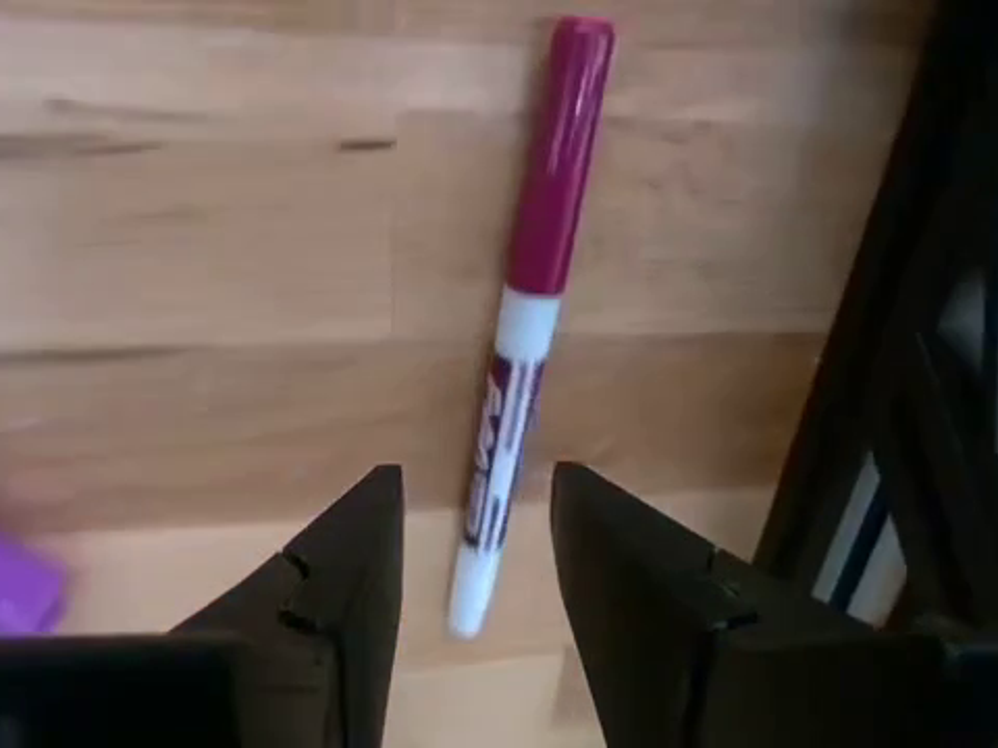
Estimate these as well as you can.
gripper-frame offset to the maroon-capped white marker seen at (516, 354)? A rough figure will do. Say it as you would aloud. right by one centimetre, then up by one centimetre, then forward by three centimetres
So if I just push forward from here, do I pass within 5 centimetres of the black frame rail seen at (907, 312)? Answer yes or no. no
